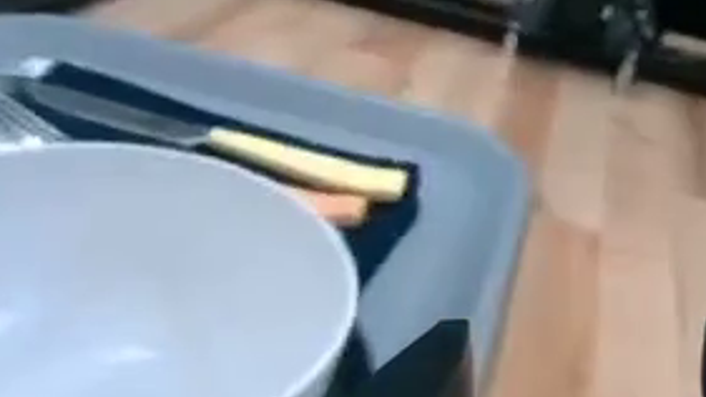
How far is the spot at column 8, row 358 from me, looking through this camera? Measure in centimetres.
29.4 cm
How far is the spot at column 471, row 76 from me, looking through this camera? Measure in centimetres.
65.7 cm
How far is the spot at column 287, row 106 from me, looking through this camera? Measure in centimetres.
54.3 cm
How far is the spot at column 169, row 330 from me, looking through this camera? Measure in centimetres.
31.3 cm
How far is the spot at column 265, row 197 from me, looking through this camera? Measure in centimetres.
30.1 cm
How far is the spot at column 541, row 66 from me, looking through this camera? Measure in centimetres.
70.6 cm
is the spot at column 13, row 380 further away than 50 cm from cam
nope
